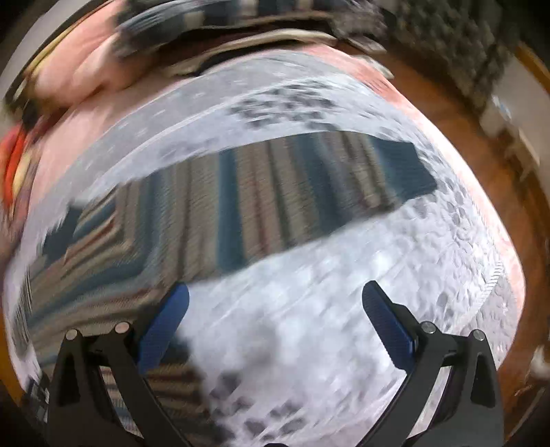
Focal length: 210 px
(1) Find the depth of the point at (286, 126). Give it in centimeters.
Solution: 28.7 centimeters or so.
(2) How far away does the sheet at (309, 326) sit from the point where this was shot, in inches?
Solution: I'd estimate 7.6 inches.
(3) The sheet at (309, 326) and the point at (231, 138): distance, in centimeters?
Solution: ~26.6 centimeters
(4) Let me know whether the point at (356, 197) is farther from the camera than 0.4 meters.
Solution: Nope.
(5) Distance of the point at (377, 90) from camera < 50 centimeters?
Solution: Yep.
